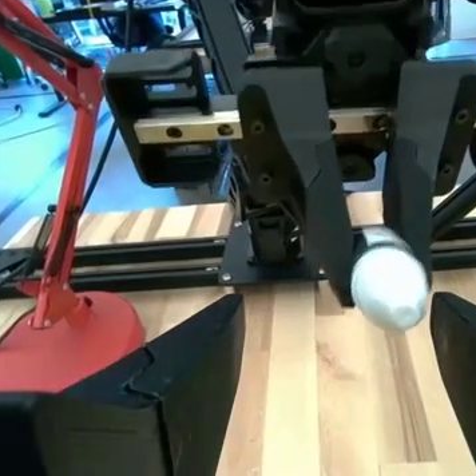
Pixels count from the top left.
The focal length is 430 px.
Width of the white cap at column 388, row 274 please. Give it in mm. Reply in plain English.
The white cap at column 388, row 274 is roughly 18 millimetres across.
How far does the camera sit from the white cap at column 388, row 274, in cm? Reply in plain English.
The range from the camera to the white cap at column 388, row 274 is 10.2 centimetres.
